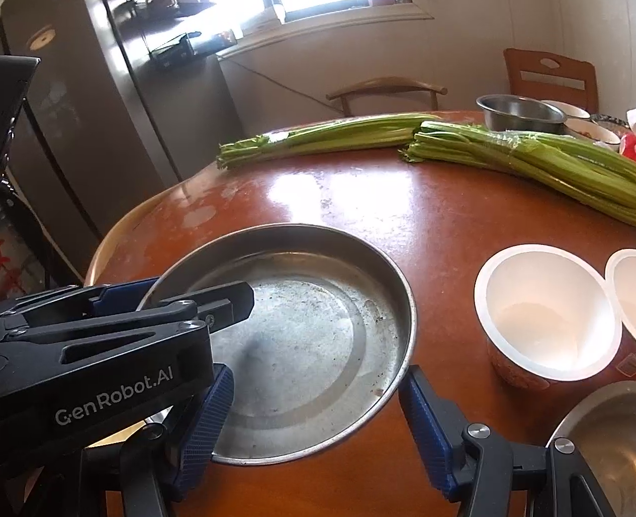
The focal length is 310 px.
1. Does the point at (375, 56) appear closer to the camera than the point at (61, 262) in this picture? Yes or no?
yes
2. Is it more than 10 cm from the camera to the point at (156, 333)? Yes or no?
no
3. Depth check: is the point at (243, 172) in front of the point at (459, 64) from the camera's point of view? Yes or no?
yes
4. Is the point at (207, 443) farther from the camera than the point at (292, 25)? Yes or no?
no
